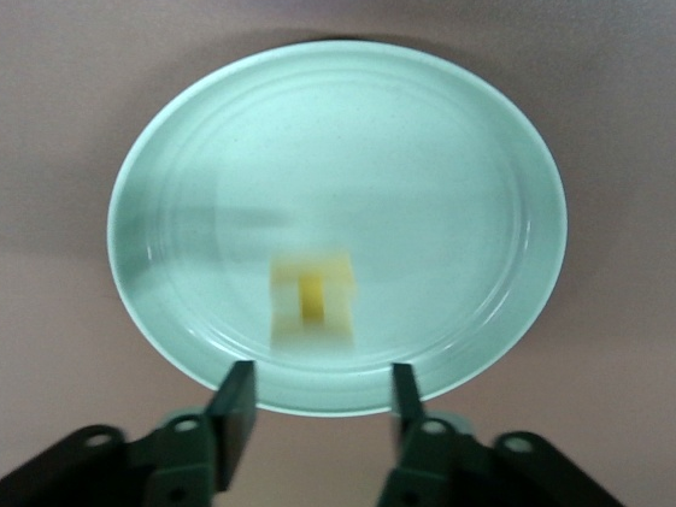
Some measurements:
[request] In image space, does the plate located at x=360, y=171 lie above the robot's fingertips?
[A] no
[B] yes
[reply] [B]
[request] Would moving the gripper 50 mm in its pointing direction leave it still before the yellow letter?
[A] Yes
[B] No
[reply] [A]
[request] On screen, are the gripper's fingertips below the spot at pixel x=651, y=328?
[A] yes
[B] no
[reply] [A]
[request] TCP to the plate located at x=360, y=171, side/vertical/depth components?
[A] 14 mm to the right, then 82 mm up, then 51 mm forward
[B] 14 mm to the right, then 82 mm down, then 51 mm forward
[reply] [A]
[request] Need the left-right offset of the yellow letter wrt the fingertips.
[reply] 11 mm to the left
